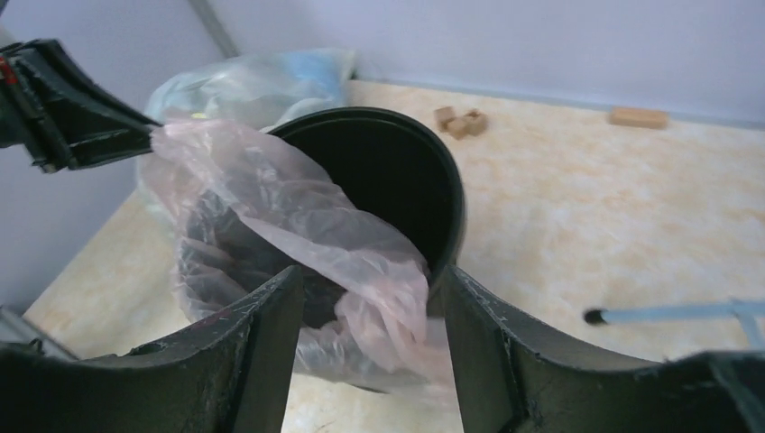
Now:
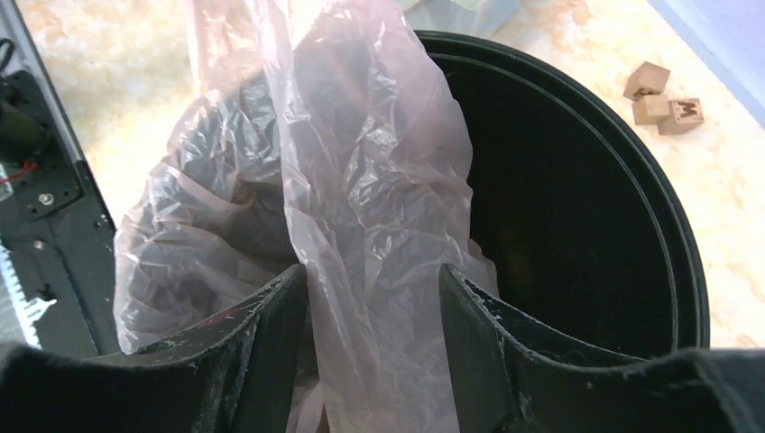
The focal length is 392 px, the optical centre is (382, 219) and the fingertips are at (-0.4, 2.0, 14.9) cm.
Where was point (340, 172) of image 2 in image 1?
[260, 199]
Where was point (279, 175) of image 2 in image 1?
[233, 217]
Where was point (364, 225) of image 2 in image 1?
[287, 216]
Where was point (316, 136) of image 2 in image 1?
[239, 185]
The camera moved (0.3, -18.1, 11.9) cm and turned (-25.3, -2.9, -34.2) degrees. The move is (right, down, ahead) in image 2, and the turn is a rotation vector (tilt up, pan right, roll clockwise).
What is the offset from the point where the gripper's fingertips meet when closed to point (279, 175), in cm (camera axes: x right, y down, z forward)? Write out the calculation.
Same point in image 1: (233, 217)
Lens distortion: small
Without the rotation = (233, 217) rotated by (25.3, 2.9, 34.2) degrees = (319, -51)
Parallax in y = -51 - 175 = -226 px
Pixels from centre = -51 - 219 = -270 px
Depth = (focal length · move down - pixels from centre · move ahead) / parallax = (392 · (-18.1) - (-270) · 11.9) / (-226) = (-7095.2 - (-3213)) / (-226) = -3882.2 / (-226) = 17.2 cm
Right of the camera = (x - centre x) · depth / focal length = (279 - 382) · 17.2 / 392 = -4.5 cm
Down from the camera = (y - centre y) · depth / focal length = (175 - 219) · 17.2 / 392 = -1.9 cm
Offset = (right, down, depth) - fingertips = (-4.5, -1.9, 17.2) - (-0.4, 2.0, 14.9) = (-4.1, -3.9, 2.3) cm
Between the fingers? no
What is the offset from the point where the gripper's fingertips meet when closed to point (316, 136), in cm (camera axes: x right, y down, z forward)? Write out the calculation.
Same point in image 1: (239, 185)
Lens distortion: small
Without the rotation = (239, 185) rotated by (25.3, 2.9, 34.2) degrees = (343, -86)
Parallax in y = -86 - 136 = -222 px
Pixels from centre = -86 - 219 = -305 px
Depth = (focal length · move down - pixels from centre · move ahead) / parallax = (392 · (-18.1) - (-305) · 11.9) / (-222) = (-7095.2 - (-3629.5)) / (-222) = -3465.7 / (-222) = 15.6 cm
Right of the camera = (x - centre x) · depth / focal length = (316 - 382) · 15.6 / 392 = -2.6 cm
Down from the camera = (y - centre y) · depth / focal length = (136 - 219) · 15.6 / 392 = -3.3 cm
Offset = (right, down, depth) - fingertips = (-2.6, -3.3, 15.6) - (-0.4, 2.0, 14.9) = (-2.2, -5.3, 0.7) cm
Between the fingers? no
